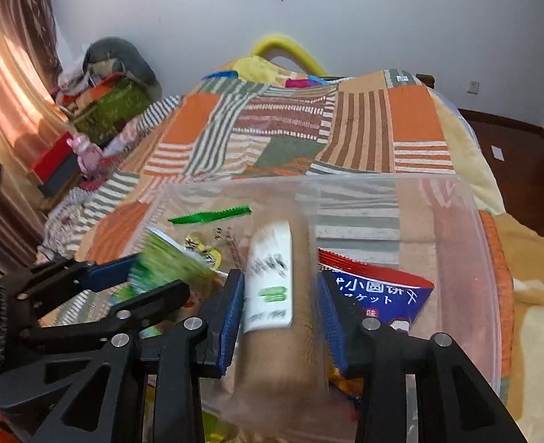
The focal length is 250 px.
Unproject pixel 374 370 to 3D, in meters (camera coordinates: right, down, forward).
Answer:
(0.029, 0.042, 0.056)

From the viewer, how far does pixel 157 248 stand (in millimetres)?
150

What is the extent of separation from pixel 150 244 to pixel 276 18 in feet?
4.604

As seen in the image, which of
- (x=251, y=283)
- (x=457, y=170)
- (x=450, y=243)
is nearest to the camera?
(x=251, y=283)

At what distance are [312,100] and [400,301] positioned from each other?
492 mm

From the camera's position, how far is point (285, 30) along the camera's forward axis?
41.38 inches

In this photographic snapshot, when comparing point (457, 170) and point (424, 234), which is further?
point (457, 170)

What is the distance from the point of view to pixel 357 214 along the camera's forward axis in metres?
0.216

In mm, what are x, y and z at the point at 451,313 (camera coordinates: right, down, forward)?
(127, 66, 131)

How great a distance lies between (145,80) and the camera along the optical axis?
4.260 feet

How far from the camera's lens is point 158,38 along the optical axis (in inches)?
44.14

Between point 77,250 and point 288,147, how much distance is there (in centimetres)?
45.2

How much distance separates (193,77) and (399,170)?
1526 millimetres

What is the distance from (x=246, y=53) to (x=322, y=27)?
476 millimetres

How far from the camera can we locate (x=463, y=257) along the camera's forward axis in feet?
0.494

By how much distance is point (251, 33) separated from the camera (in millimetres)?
1093

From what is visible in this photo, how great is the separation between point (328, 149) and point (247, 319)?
1.212 feet

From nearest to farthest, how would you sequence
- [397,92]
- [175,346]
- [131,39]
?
[175,346] → [397,92] → [131,39]

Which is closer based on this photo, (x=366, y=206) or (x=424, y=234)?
(x=424, y=234)

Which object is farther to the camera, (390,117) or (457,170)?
(390,117)

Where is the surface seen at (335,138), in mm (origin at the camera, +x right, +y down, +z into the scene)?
(118, -153, 428)

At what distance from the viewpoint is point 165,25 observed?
1.051 m

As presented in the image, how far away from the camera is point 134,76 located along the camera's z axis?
123.4cm
